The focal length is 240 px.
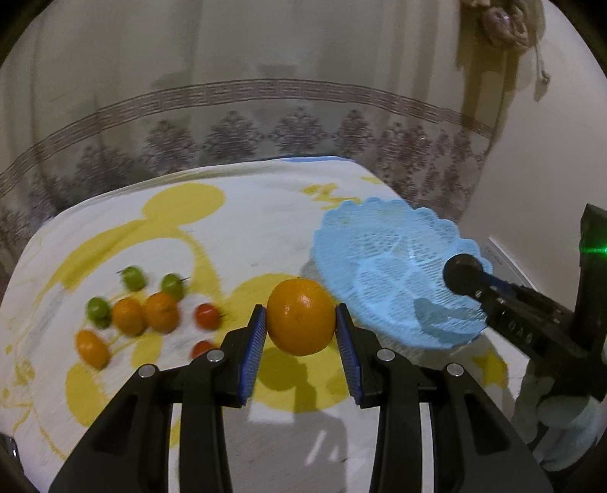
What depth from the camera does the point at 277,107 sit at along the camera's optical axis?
46.6 cm

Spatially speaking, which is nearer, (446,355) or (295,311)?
(295,311)

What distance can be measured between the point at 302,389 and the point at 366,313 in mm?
102

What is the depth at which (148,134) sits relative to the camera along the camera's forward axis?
0.379 meters

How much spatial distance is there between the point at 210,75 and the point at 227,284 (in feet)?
1.345

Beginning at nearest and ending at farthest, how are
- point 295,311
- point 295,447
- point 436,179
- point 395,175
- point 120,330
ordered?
point 295,311
point 295,447
point 120,330
point 395,175
point 436,179

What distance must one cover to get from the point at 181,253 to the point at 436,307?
32.5cm

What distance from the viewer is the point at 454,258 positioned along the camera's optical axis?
18.4 cm

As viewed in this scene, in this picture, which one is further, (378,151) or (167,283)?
(378,151)

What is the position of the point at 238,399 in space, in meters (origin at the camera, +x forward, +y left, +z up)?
(0.060, 0.020, -0.048)

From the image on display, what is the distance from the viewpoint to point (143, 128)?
0.362 metres

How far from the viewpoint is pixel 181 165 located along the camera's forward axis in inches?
18.63

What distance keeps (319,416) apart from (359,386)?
0.137m

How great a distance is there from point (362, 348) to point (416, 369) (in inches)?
0.90

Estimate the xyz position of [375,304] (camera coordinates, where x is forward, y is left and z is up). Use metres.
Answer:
(0.240, -0.077, -0.062)

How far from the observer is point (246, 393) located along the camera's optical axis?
2.57 inches

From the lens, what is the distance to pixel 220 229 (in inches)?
12.54

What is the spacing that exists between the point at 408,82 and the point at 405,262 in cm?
44.7

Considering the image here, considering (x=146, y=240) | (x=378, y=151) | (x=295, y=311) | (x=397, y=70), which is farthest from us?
(x=378, y=151)

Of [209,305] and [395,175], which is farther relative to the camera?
[395,175]

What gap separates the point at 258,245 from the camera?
0.986ft

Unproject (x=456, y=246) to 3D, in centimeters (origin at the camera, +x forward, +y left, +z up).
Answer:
(26.9, -20.5, 0.1)

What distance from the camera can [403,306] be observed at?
0.238 m
